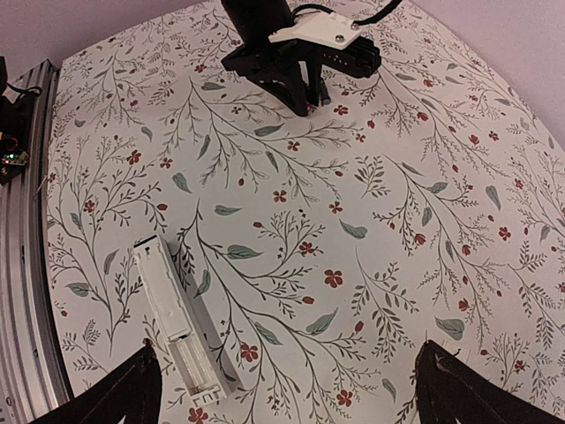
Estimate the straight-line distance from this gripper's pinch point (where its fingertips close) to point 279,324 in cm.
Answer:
15.1

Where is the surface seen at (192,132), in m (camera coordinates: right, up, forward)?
(-0.105, 0.088, 0.330)

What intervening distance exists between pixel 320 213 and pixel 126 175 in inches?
8.55

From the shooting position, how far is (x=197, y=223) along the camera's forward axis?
0.917ft

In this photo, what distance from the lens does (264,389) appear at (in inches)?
8.45

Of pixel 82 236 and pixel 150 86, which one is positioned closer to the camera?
pixel 82 236

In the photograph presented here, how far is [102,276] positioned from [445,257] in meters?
0.34

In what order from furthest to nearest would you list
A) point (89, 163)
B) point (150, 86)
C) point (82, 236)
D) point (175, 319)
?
point (150, 86) > point (89, 163) > point (82, 236) > point (175, 319)

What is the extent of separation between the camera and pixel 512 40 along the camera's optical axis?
0.34m

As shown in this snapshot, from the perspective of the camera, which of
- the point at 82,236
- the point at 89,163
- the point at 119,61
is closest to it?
the point at 82,236

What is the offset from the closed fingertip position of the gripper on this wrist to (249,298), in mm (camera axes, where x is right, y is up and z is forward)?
(-31, -23, 155)

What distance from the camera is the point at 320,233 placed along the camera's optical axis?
273mm

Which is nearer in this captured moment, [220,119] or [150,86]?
[220,119]

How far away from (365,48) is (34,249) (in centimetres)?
41.2

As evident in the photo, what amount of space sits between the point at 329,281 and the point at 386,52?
35.0 cm

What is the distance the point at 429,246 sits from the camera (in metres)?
0.27

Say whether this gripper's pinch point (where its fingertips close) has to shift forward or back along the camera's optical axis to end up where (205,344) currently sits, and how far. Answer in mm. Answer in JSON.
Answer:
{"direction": "forward", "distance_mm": 127}

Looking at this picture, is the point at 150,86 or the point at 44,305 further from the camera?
the point at 150,86

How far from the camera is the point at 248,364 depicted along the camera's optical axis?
8.83 inches

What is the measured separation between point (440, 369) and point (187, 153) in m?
0.31

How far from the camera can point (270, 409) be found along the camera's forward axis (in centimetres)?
20.7

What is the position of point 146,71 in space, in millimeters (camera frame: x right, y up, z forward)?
(-205, 206, 388)

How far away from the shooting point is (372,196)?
289mm

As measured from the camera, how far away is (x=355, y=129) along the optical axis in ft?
1.07

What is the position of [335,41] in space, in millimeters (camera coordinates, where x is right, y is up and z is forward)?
(42, 134, 213)

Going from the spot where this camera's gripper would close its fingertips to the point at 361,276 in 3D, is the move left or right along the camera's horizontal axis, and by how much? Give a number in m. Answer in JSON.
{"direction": "right", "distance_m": 0.067}

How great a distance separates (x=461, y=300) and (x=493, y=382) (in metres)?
0.09
